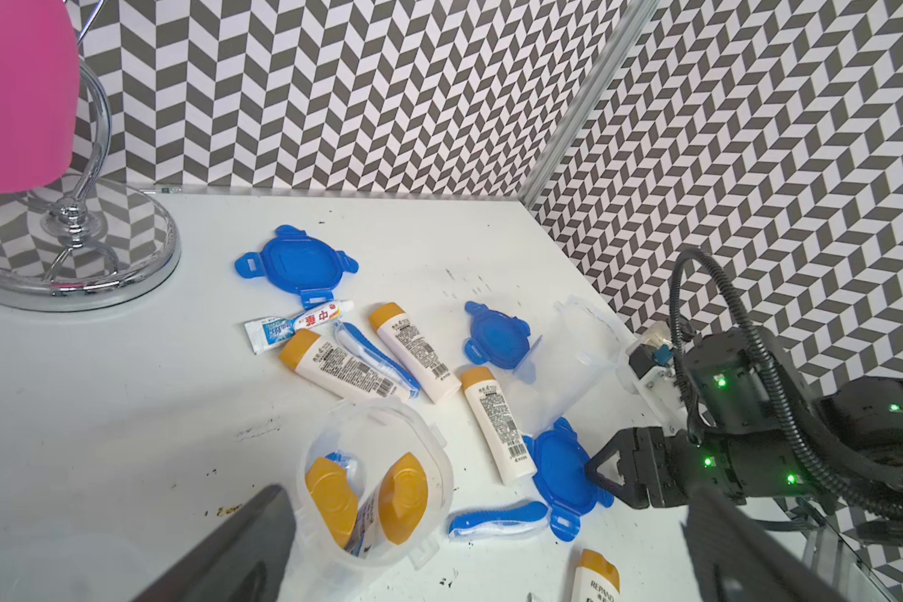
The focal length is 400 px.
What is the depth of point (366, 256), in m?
0.533
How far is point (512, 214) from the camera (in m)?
0.838
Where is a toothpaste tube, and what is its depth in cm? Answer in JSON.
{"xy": [273, 329], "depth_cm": 38.3}
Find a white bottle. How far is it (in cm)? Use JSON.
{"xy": [481, 387], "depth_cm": 44.0}
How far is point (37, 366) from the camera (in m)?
0.287
